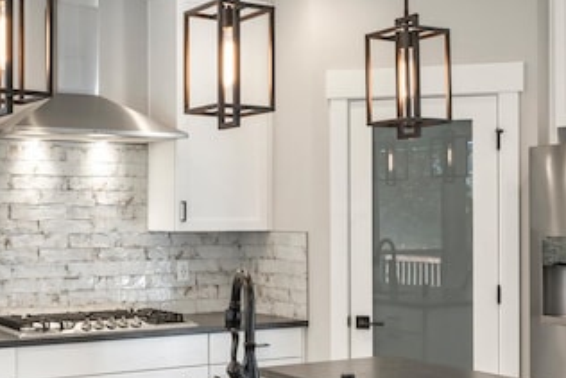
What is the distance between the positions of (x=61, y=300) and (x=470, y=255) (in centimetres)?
208

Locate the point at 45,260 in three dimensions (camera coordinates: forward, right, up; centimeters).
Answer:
(481, -123, -37)

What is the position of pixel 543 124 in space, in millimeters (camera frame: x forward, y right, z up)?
(4651, 1230, 302)

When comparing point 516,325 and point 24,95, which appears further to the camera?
point 516,325

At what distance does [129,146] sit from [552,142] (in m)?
2.15

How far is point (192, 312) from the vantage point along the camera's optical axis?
5291 mm

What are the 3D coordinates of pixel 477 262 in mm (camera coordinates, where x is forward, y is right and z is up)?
(4672, 935, -358)

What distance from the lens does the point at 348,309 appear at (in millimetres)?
4793

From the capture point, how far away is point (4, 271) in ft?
15.3

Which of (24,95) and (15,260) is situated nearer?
(24,95)

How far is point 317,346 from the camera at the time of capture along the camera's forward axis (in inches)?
191

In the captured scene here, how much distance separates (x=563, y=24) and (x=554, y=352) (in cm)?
153

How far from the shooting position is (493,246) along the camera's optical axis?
15.2 feet

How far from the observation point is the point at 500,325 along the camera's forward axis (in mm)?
4619

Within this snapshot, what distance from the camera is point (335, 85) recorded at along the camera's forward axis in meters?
4.80

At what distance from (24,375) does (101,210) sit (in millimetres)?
1160

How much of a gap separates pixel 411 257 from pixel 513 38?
1.15 meters

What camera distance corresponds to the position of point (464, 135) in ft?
15.5

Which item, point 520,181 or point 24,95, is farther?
point 520,181

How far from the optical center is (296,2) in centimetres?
501

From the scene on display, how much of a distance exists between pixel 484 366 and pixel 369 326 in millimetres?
576
